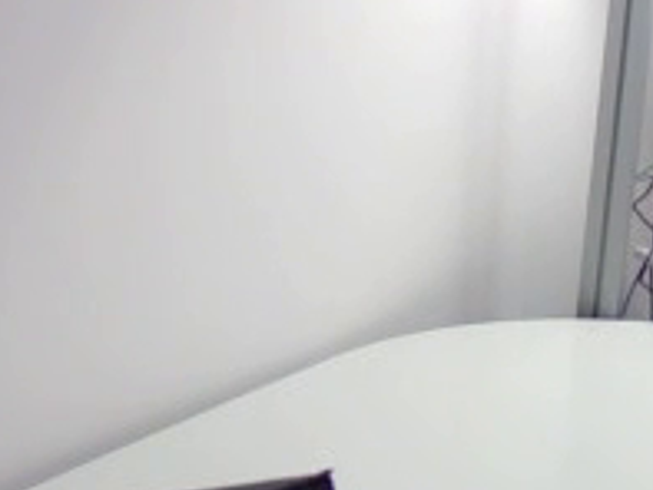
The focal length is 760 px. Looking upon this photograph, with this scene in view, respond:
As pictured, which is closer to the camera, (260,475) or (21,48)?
(21,48)

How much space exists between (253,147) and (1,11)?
34.4 centimetres

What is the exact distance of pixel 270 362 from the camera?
0.920 meters

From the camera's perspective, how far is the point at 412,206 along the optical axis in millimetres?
1113

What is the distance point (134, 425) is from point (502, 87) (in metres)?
0.845

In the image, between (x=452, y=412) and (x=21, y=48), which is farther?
(x=452, y=412)

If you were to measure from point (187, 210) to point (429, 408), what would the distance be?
1.120 feet

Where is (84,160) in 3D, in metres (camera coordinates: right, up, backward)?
(-0.228, 0.078, -0.672)

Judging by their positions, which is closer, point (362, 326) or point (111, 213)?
point (111, 213)

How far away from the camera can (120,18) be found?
671 mm

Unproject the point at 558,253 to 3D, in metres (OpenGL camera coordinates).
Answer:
(0.491, -0.016, -1.547)

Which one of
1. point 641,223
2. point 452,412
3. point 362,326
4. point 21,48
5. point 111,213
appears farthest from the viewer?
point 641,223

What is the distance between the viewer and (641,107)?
3.557 feet

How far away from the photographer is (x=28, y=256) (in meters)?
0.640

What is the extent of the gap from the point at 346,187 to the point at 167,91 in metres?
0.321

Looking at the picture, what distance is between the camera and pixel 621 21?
106.4cm

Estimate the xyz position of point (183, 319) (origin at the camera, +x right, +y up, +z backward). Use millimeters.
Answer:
(-155, -76, -798)

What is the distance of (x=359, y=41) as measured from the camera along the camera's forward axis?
945 mm

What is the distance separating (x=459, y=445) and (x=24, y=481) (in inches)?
17.08

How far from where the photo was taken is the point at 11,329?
2.075ft

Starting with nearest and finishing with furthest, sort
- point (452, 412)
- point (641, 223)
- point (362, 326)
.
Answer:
point (452, 412) → point (362, 326) → point (641, 223)

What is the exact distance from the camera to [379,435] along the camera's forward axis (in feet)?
2.489

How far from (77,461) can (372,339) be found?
19.79 inches
